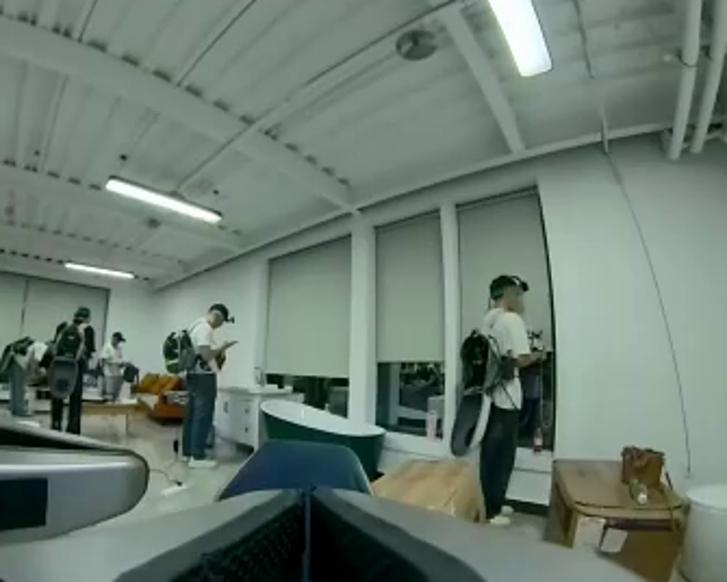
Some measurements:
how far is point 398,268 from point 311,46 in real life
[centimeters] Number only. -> 217.2
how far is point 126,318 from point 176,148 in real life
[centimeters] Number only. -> 377.6
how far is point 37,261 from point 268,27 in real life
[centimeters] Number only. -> 541.9
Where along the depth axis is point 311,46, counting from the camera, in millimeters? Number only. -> 1849
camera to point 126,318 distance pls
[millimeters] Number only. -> 4869
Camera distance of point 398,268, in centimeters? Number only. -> 345.0
